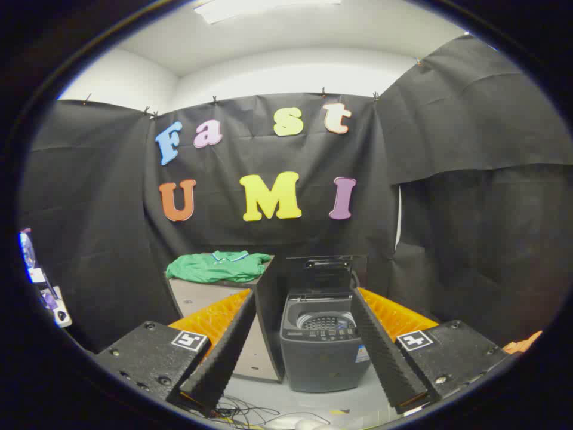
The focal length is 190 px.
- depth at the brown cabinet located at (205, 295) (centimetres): 60
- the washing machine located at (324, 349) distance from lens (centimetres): 51
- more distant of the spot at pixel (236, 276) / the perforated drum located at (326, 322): perforated drum located at (326, 322)
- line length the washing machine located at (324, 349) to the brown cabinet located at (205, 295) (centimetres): 48
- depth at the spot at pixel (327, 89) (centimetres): 101
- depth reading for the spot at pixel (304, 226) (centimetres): 110
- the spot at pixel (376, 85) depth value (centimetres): 97
